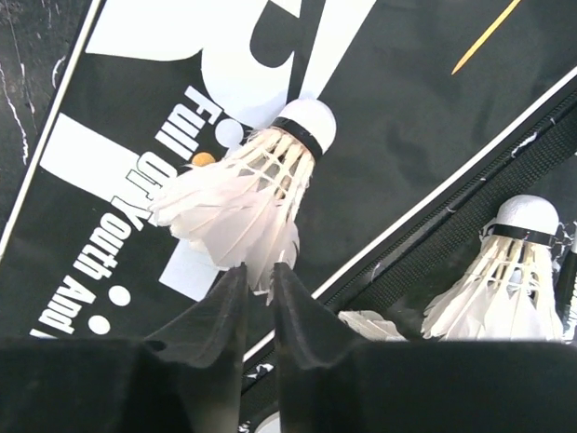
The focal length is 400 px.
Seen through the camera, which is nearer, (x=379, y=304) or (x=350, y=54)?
(x=350, y=54)

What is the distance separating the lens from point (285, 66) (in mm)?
182

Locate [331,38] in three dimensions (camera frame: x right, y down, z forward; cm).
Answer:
(1.9, -7.9, 18.1)

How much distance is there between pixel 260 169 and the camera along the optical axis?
0.518 feet

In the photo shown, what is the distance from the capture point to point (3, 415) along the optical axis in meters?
0.03

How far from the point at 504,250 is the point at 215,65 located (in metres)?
0.16

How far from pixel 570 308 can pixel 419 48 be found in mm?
150

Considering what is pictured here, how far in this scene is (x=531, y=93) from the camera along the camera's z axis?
19.5 cm

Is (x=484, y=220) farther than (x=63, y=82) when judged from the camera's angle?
Yes

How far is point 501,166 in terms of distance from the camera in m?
0.21

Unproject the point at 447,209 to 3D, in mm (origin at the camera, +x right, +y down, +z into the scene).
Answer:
(84, -4, 220)

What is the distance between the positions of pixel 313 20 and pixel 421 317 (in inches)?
6.74

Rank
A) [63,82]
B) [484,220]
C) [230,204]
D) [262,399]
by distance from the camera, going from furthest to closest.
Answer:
[262,399], [484,220], [63,82], [230,204]

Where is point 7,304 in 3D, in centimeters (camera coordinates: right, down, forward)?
(-15.2, 4.8, 20.6)

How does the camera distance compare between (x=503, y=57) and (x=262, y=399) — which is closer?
(x=503, y=57)

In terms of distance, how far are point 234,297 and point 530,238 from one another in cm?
15.9

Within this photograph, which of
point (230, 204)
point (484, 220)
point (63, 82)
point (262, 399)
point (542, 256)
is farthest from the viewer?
point (262, 399)

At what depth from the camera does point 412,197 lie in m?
0.21

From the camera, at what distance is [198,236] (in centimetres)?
14.8

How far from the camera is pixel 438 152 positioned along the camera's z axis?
0.656ft

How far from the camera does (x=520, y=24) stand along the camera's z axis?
0.611 ft

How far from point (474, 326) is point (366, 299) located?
60 mm

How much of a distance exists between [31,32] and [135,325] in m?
0.15
